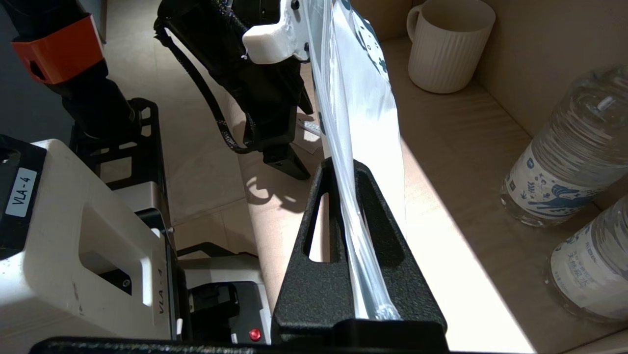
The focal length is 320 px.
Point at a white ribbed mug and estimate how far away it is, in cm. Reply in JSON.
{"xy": [443, 70], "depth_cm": 40.9}
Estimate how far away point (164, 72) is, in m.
1.81
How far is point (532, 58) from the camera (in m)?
0.35
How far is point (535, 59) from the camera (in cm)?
35.1
